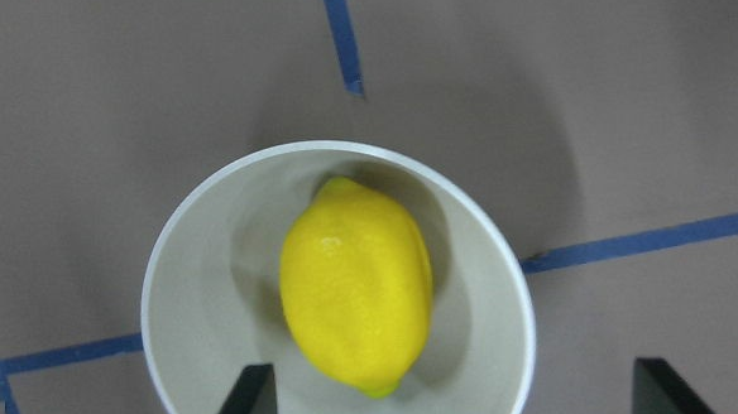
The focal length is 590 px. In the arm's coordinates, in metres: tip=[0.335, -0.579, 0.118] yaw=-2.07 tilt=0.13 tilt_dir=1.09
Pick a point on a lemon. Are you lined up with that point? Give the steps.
Lemon: at (355, 259)
Spot straight below the gripper: (464, 262)
Gap right in the image ≈ -0.042 m
Gap up in the image ≈ 0.011 m
Image right, in the arm's axes = (cos(yaw), sin(yaw)) = (cos(-2.07), sin(-2.07)) = (-0.479, -0.878)
Image up, in the arm's axes = (-sin(yaw), cos(yaw)) = (0.878, -0.479)
Move = gap right × image right + gap up × image up = -0.042 × (-0.479, -0.878) + 0.011 × (0.878, -0.479) = (0.030, 0.032) m
New position = tip + move = (0.335, -0.579) + (0.030, 0.032) = (0.365, -0.547) m
Distance to move = √(0.030² + 0.032²) = 0.044 m
Lined up (within 0.02 m)? 0.044 ≥ 0.02, so no
